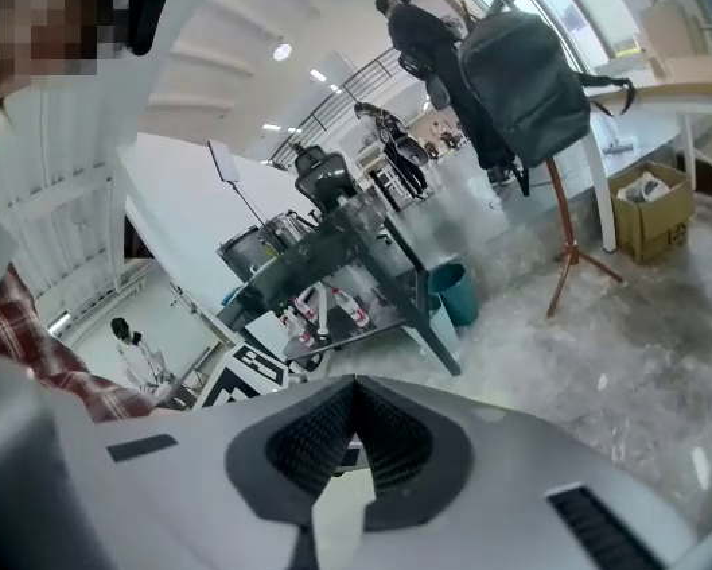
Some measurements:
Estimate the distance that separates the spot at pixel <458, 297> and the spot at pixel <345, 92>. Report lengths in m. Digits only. 6.61
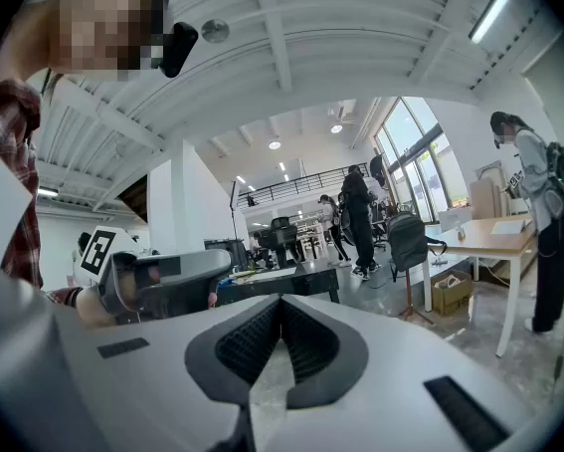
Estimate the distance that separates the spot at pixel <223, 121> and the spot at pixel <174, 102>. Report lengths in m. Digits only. 0.66
